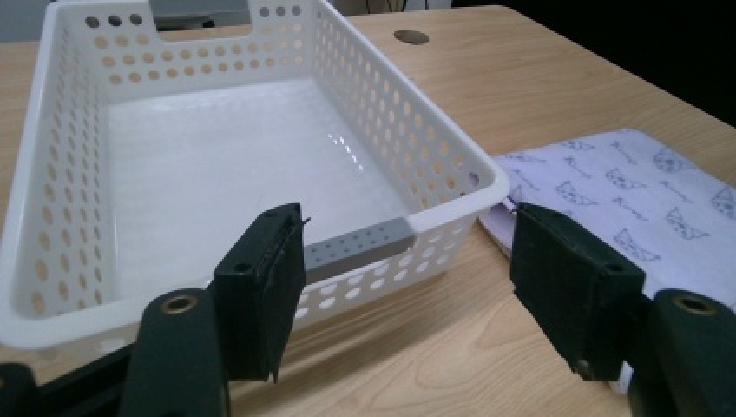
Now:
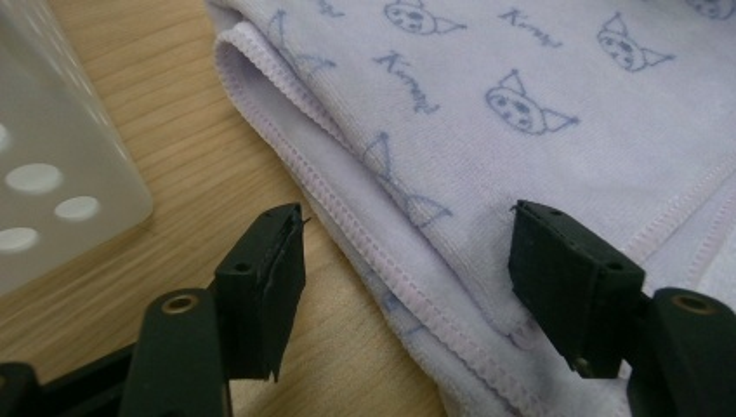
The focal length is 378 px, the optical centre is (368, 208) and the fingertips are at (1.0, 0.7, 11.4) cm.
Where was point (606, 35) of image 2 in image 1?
[670, 218]
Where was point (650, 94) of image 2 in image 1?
[698, 252]
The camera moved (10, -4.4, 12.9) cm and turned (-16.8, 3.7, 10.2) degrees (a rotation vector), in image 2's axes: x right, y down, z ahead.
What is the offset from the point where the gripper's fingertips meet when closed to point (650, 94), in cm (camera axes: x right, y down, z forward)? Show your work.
Same point in image 1: (698, 252)
Lens distortion: small
Corrected for the turn = (698, 252) rotated by (16.8, -3.7, -10.2) degrees = (659, 85)
Parallax in x = 659 − 650 = 9 px, too small to triangulate
Depth ≈ 13.1 cm
Right of the camera = (x − centre x) × depth / focal length = (650 − 368) × 13.1 / 378 = 9.8 cm
Down from the camera = (y − centre y) × depth / focal length = (94 − 208) × 13.1 / 378 = -4.0 cm
Offset = (right, down, depth) − fingertips = (9.8, -4.0, 13.1) − (1.0, 0.7, 11.4) = (8.8, -4.7, 1.7) cm
Would closing now pinch that exact spot? no
